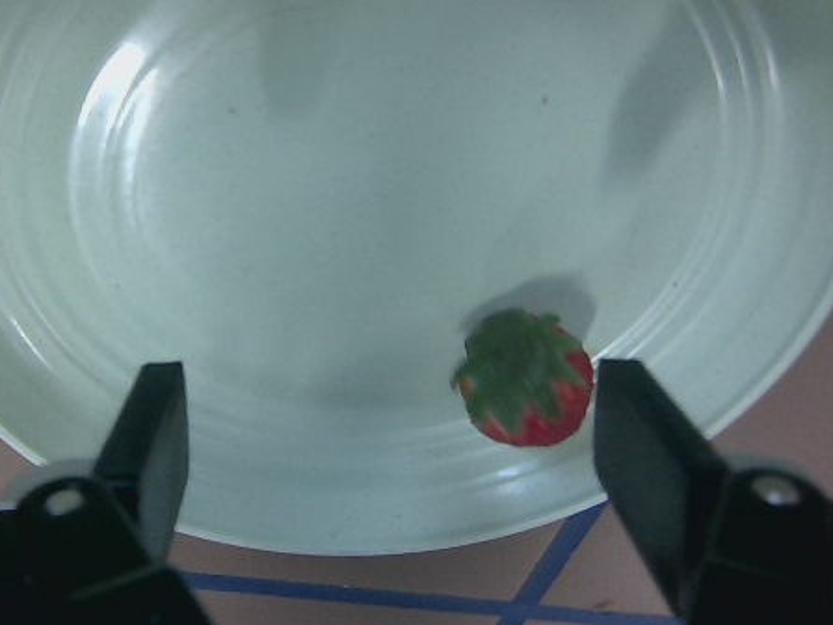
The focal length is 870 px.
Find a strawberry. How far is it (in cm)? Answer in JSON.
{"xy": [523, 382], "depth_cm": 20.1}
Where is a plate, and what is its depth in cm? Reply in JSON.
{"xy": [361, 53], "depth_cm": 17.0}
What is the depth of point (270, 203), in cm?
18.9
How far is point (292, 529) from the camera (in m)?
0.231
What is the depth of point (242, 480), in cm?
22.9
